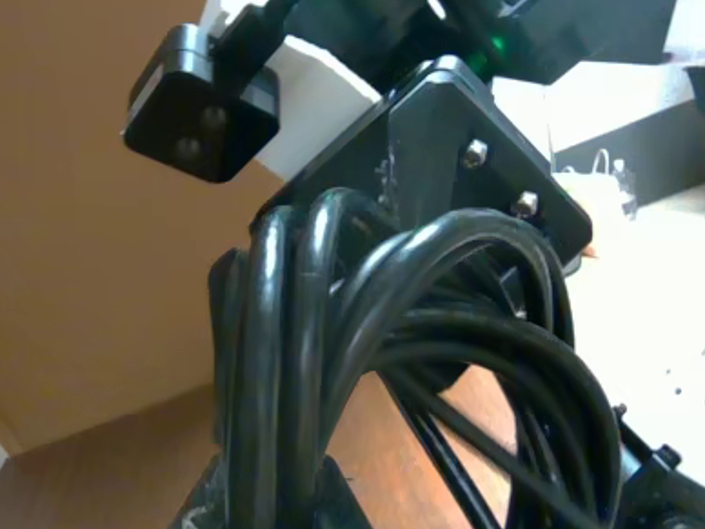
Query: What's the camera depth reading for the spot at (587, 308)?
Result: 240.0 centimeters.
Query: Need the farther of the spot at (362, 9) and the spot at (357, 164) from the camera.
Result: The more distant is the spot at (362, 9).
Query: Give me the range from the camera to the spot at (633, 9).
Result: Close to 25.4 centimeters.
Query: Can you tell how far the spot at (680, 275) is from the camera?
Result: About 242.4 centimeters from the camera.
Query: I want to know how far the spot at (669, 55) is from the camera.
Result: Somewhere near 27.1 centimeters.
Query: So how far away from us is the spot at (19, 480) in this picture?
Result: Roughly 86.2 centimeters from the viewpoint.
